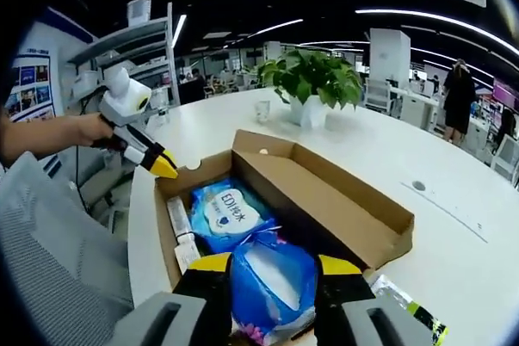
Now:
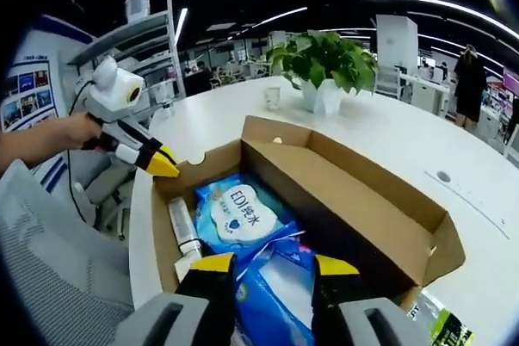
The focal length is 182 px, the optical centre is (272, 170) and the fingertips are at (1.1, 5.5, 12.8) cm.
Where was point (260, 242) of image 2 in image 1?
[245, 234]
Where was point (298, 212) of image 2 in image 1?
[277, 211]
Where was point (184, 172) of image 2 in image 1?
[182, 175]
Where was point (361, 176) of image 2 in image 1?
[335, 184]
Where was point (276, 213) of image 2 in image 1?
[259, 212]
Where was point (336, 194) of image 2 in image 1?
[309, 197]
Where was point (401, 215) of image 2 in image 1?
[370, 217]
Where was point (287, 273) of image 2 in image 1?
[266, 257]
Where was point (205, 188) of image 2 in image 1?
[199, 191]
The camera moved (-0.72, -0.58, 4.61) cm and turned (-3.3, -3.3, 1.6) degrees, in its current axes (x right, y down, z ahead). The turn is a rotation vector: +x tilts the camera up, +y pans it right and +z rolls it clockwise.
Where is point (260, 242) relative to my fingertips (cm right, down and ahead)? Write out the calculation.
Match in image 1: (245, 234)
Lens distortion: small
Corrected for the turn = (245, 234) rotated by (3.3, 3.3, -1.6) degrees = (258, 223)
Shift in y = 223 - 242 = -19 px
Pixels from centre = 223 - 170 = 53 px
Depth = (focal length × move down - pixels from centre × move ahead) / shift = (182 × (-0.58) - 53 × 4.61) / (-19) = (-105.56 - 244.33) / (-19) = -349.89 / (-19) = 18.4 cm
Right of the camera ≈ -1.3 cm
Down from the camera ≈ 7.6 cm
Offset = (right, down, depth) - fingertips = (-1.3, 7.6, 18.4) - (1.1, 5.5, 12.8) = (-2.4, 2.1, 5.6) cm
Between the fingers? no
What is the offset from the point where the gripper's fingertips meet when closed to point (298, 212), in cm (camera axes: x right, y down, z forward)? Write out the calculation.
Match in image 1: (277, 211)
Lens distortion: small
Corrected for the turn = (277, 211) rotated by (3.3, 3.3, -1.6) degrees = (288, 200)
Shift in y = 200 - 212 = -12 px
Pixels from centre = 200 - 170 = 30 px
Depth = (focal length × move down - pixels from centre × move ahead) / shift = (182 × (-0.58) - 30 × 4.61) / (-12) = (-105.56 - 138.3) / (-12) = -243.86 / (-12) = 20.3 cm
Right of the camera = (x - centre x) × depth / focal length = (298 - 272) × 20.3 / 182 = 2.9 cm
Down from the camera = (y - centre y) × depth / focal length = (212 - 170) × 20.3 / 182 = 4.7 cm
Offset = (right, down, depth) - fingertips = (2.9, 4.7, 20.3) - (1.1, 5.5, 12.8) = (1.8, -0.8, 7.5) cm
Between the fingers? no
